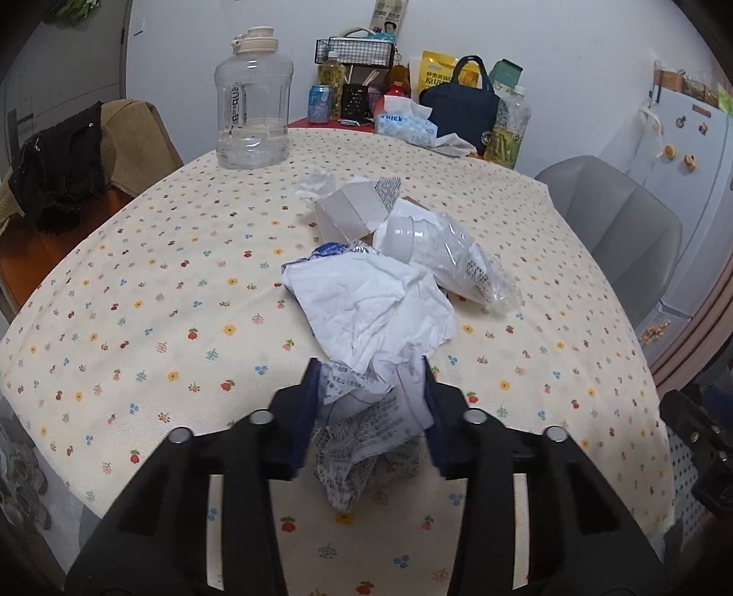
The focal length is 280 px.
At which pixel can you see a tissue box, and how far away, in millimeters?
[405,124], 556 millimeters

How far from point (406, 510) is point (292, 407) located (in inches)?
3.16

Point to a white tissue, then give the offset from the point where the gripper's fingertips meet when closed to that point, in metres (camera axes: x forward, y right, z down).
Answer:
(375, 306), offset (0.020, 0.005, -0.028)

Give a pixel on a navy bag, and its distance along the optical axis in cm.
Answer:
(460,110), 59.9 cm

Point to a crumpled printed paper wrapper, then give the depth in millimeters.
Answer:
[362, 427], 95 millimeters

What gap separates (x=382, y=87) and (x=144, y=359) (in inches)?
39.88

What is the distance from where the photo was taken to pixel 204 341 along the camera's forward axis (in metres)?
0.154

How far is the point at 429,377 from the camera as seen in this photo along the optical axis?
0.100 metres

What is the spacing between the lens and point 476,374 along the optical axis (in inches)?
6.51

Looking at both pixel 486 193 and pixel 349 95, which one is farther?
pixel 349 95

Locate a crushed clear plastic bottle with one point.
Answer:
[458,262]

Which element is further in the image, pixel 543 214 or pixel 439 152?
pixel 439 152

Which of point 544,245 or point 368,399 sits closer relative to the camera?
point 368,399

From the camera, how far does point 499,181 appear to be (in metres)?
0.489

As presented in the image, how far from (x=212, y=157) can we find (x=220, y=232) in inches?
10.69

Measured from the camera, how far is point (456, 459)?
0.208 ft

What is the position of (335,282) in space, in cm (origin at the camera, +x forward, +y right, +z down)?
(15.4, -1.7, -0.6)

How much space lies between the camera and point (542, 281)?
0.256m

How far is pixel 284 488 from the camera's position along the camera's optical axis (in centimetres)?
10.4

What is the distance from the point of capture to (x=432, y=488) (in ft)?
0.367

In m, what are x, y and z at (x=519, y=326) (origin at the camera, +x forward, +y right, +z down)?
(0.202, 0.123, 0.027)

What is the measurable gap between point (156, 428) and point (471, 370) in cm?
19.1

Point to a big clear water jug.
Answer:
(254, 101)
